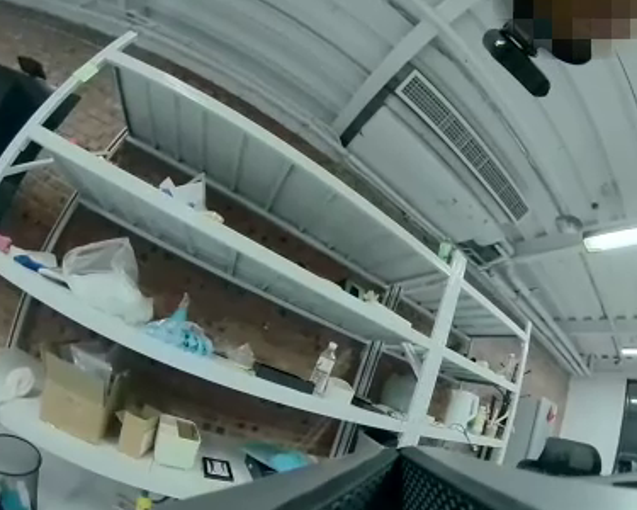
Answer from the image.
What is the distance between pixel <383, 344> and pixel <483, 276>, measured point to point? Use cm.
I get 130.1 cm.
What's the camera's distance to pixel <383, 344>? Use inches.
It's 61.6 in away.
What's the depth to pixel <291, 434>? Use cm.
Roughly 128.9 cm from the viewpoint.
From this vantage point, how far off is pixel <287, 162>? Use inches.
Around 43.2 in.
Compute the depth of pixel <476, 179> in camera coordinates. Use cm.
148.4 cm, roughly.
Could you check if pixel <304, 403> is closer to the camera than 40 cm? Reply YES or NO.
NO.
